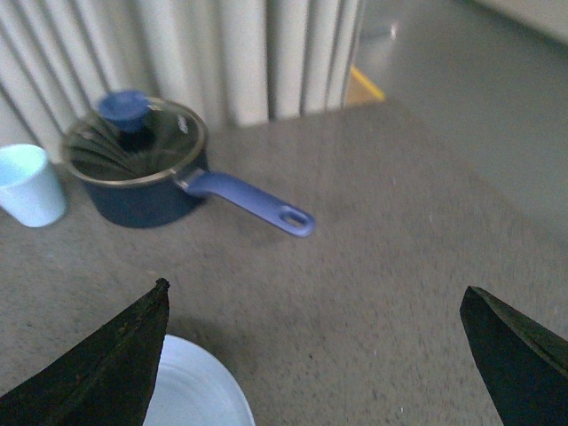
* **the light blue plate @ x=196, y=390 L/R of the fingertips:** left
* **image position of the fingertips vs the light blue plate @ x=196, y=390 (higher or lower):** higher
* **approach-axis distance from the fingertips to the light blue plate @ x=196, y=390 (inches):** 4.6
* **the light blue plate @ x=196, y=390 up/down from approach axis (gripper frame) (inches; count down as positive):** 8.7
